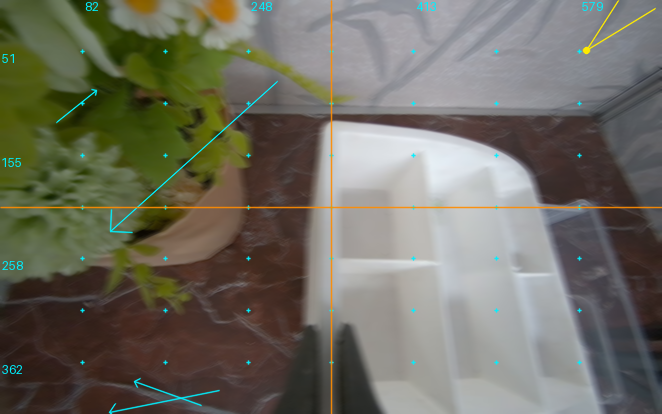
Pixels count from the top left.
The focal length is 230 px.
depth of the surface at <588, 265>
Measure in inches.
The camera sees the surface at <588, 265> at a depth of 17.0 inches.
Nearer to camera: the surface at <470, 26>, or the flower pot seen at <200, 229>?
Of the surface at <470, 26> and the flower pot seen at <200, 229>, the lower depth value goes to the flower pot seen at <200, 229>.
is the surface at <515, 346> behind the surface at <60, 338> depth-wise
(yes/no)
No.
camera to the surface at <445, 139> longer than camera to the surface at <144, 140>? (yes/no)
Yes.
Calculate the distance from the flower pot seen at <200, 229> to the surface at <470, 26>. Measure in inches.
The real-world distance between the flower pot seen at <200, 229> and the surface at <470, 26> is approximately 19.0 inches.
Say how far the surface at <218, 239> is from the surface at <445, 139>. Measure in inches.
Taking depth into account, the surface at <218, 239> and the surface at <445, 139> are 10.6 inches apart.
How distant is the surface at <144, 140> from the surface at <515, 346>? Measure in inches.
A string stretched from the surface at <515, 346> to the surface at <144, 140> would measure 9.6 inches.
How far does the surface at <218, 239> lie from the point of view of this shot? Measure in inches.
Measured from the camera, the surface at <218, 239> is 11.4 inches away.
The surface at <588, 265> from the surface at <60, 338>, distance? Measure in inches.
The direct distance between the surface at <588, 265> and the surface at <60, 338> works out to 32.9 inches.
